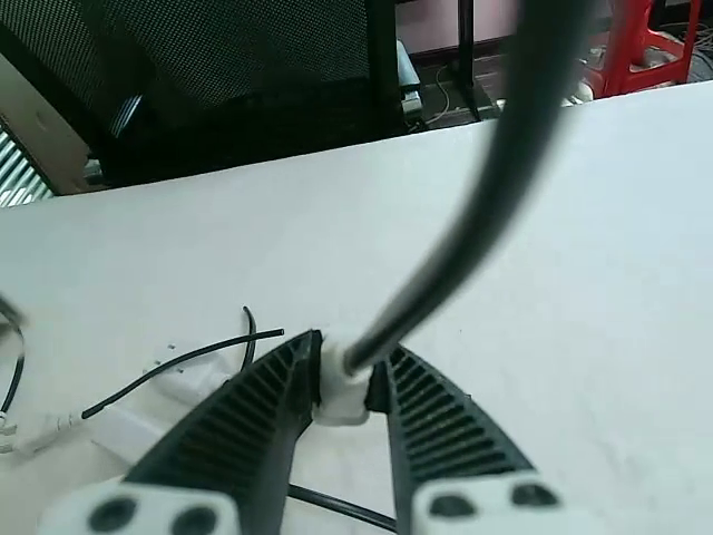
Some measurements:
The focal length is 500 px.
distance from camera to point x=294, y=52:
601 mm
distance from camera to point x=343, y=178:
438 mm
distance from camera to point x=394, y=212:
393 mm
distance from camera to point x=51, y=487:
273 mm
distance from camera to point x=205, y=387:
279 mm
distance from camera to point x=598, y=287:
309 mm
